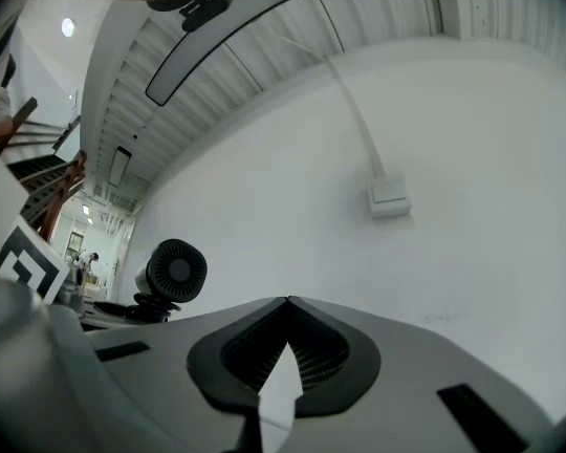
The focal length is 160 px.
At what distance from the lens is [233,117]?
3.622 feet

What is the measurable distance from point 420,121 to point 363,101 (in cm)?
24.2

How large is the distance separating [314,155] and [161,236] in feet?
3.908

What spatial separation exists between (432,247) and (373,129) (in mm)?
386

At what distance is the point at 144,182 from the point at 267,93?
9.373ft

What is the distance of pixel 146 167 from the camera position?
1.963m

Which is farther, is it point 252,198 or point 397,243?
point 252,198

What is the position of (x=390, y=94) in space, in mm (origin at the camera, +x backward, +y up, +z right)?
(-410, 490, 398)

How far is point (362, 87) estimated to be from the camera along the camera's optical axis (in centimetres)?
49.3

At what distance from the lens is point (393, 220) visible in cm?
30.9

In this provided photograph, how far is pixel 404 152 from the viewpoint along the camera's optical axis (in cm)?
33.5

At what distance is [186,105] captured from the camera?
1.136m

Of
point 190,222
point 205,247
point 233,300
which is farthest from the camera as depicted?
point 190,222

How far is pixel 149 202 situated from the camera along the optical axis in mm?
1794

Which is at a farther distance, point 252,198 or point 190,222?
point 190,222

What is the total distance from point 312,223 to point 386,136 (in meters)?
0.344

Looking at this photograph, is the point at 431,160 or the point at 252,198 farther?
the point at 252,198

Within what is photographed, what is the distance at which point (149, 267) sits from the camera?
0.451ft

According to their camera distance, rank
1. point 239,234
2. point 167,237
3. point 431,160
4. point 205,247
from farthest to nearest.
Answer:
point 167,237
point 205,247
point 239,234
point 431,160

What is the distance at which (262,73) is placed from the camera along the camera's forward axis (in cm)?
91.8

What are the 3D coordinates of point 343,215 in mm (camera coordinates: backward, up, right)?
(-377, 27, 150)

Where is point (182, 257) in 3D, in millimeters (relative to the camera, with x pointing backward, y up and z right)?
(-164, -36, -114)

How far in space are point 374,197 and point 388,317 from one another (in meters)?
0.250
